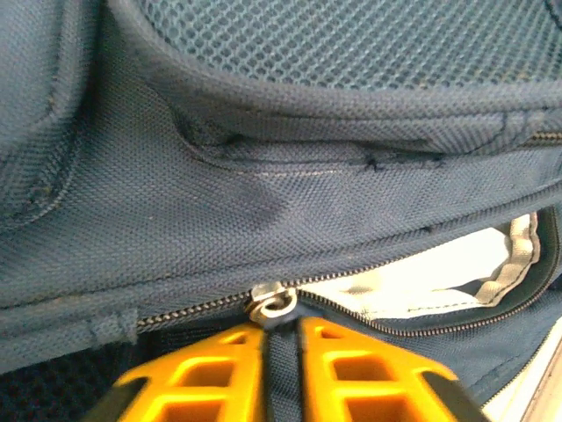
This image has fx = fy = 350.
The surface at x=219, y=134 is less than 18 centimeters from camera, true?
yes
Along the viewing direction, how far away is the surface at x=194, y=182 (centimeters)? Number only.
8.5
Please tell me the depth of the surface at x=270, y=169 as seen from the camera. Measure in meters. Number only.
0.084
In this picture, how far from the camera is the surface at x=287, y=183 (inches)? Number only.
3.3
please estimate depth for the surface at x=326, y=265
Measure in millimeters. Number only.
88
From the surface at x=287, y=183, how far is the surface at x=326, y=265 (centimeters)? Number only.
2.3
